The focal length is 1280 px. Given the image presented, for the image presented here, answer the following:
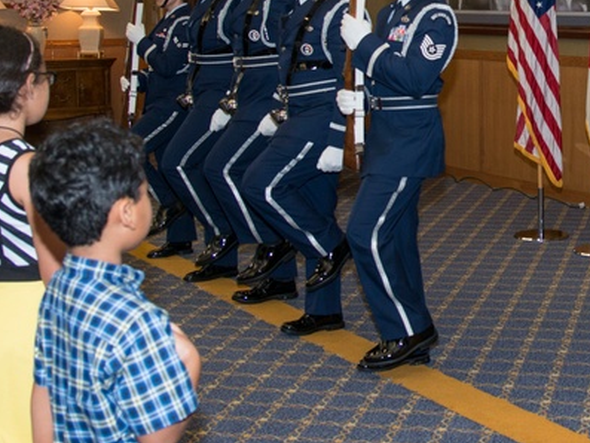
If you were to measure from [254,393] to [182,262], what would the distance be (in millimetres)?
2634

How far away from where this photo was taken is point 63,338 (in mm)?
2141

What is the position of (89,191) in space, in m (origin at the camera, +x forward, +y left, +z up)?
(2.14, 0.33, 0.05)

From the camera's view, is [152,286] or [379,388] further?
[152,286]

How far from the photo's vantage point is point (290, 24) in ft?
19.4

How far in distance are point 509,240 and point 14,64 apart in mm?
5339

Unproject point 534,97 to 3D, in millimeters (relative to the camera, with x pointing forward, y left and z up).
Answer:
(7362, -1395, 728)

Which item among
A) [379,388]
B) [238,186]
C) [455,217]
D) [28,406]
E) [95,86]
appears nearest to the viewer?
[28,406]

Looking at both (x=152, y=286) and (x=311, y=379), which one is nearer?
(x=311, y=379)

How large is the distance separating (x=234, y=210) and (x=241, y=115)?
47 centimetres

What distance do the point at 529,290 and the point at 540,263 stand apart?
709 millimetres

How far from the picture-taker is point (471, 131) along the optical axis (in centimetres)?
1035

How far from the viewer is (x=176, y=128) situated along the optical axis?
24.2 feet

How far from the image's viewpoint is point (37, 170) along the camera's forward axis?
2165 mm

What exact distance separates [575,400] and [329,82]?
1.96 meters

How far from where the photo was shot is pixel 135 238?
2219 millimetres

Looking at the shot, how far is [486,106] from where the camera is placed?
10149 millimetres

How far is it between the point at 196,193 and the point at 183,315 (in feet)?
3.08

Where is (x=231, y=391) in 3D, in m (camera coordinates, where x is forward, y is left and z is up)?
(4.87, 0.23, -0.64)

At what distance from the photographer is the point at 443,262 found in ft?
23.5

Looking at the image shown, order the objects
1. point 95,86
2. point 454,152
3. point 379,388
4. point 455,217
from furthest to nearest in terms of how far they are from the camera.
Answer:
point 95,86
point 454,152
point 455,217
point 379,388

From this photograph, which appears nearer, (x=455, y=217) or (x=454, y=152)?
(x=455, y=217)

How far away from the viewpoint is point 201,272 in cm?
685
